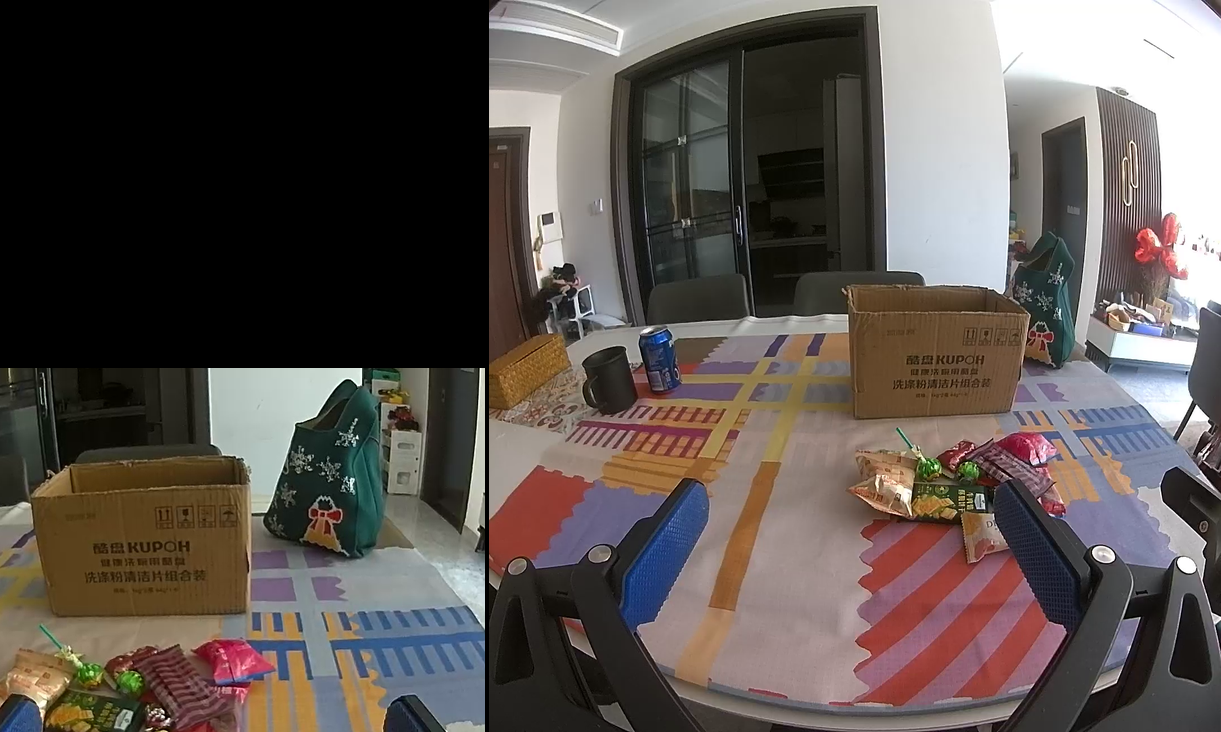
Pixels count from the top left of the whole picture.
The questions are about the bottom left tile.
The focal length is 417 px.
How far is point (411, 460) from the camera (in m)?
3.381
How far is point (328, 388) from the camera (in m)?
1.460
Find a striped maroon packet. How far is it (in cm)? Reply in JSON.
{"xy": [184, 685], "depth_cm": 32.7}
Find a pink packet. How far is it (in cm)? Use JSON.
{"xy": [235, 658], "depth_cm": 35.6}
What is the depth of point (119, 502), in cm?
40.5
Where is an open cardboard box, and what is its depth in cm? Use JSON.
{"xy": [147, 539], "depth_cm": 42.3}
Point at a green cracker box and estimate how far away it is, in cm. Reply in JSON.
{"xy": [93, 712], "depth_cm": 31.8}
